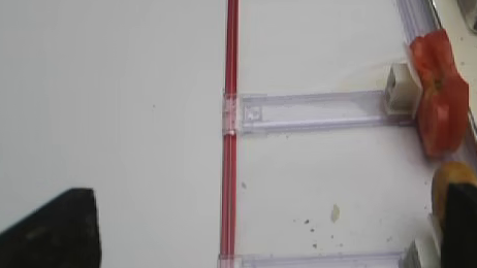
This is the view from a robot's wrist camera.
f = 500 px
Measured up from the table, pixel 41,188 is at 0.0 centimeters.
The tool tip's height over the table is 22.8 centimeters.
